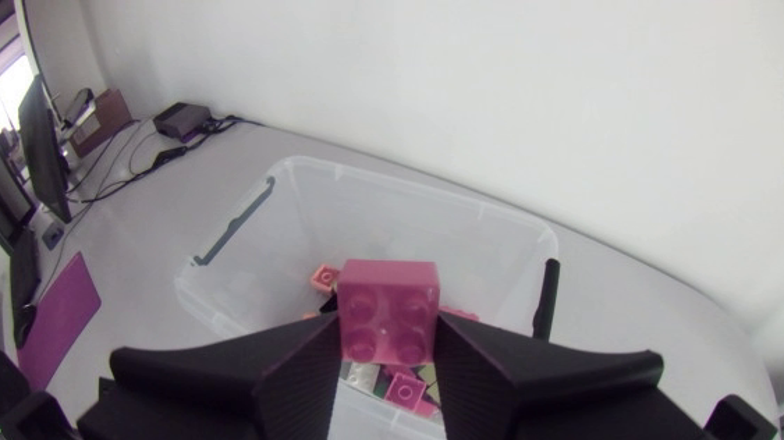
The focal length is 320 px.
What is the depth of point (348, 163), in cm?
60.1
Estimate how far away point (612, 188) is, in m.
0.394
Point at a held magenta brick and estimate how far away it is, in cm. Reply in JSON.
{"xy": [392, 301], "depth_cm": 9.4}
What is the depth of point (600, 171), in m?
0.389
